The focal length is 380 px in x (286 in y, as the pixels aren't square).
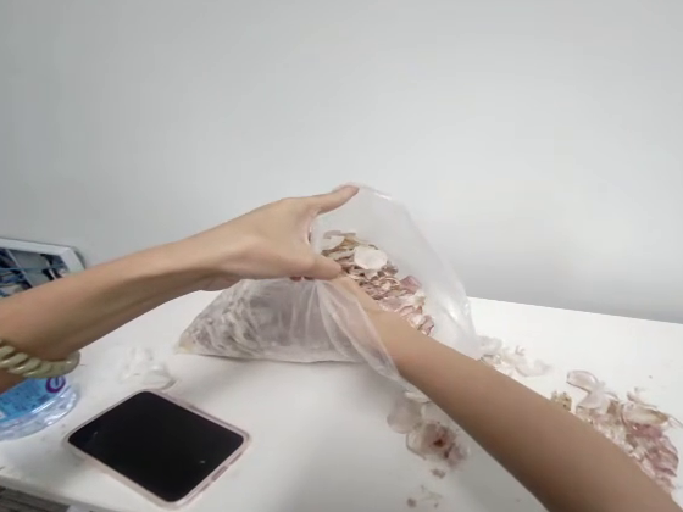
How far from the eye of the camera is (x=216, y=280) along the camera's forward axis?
9.65 inches

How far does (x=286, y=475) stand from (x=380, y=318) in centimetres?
19.5

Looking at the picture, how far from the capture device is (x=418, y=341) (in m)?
0.303

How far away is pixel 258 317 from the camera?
1.325ft

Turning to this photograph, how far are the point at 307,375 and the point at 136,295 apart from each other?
0.957 feet

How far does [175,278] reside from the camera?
22.9cm

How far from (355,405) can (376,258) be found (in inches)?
7.87

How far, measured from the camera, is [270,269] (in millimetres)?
239

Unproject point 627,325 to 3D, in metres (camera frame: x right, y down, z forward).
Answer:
(0.407, 0.138, 0.481)

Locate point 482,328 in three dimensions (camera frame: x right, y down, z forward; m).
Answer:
(0.191, 0.132, 0.505)

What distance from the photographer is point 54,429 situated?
0.470 metres

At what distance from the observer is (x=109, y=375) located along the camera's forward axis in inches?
20.71

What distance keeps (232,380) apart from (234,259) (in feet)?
1.051

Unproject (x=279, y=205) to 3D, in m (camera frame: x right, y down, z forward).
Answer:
(-0.036, -0.044, 0.259)

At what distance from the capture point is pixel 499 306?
566 mm

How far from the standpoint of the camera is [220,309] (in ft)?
1.549

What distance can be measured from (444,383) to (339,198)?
189 mm
